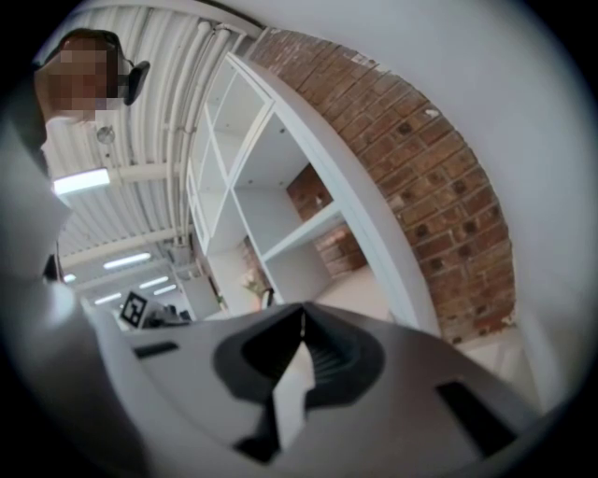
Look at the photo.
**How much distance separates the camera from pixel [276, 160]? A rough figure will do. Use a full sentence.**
Pixel [276, 160] appears at a camera distance of 38 cm.

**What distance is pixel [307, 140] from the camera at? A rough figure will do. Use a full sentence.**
From the lens, pixel [307, 140] is about 20 cm away.

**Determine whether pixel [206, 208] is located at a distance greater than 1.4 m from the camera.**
No

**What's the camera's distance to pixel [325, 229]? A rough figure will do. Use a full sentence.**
Pixel [325, 229] appears at a camera distance of 34 cm.

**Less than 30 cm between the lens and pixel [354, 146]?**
No

